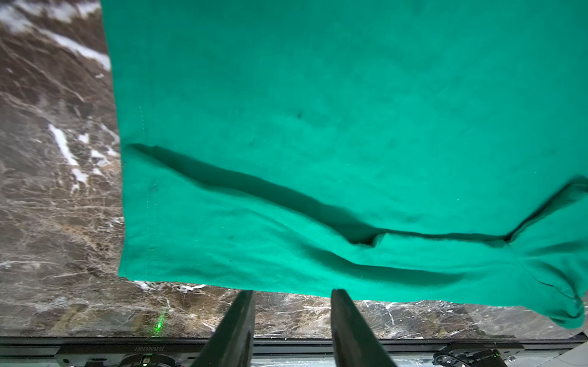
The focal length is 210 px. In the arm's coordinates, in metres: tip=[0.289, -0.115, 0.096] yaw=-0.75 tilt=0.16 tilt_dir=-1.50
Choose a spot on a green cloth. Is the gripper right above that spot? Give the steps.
Green cloth: at (354, 146)
Going straight down, the gripper lands at: (280, 193)
Error right in the image ≈ 0.054 m
Error up in the image ≈ 0.034 m
Image right, in the arm's axes = (cos(yaw), sin(yaw)) = (cos(-0.75), sin(-0.75)) = (0.732, -0.682)
Image up, in the arm's axes = (-sin(yaw), cos(yaw)) = (0.682, 0.732)
Move = error right · image right + error up · image up = 0.054 · (0.732, -0.682) + 0.034 · (0.682, 0.732) = (0.063, -0.012) m
Goal = tip + move = (0.289, -0.115) + (0.063, -0.012) = (0.352, -0.127) m
Length of the move = √(0.063² + (-0.012)²) = 0.064 m
Lined up (within 0.02 m)? 0.064 ≥ 0.02, so no
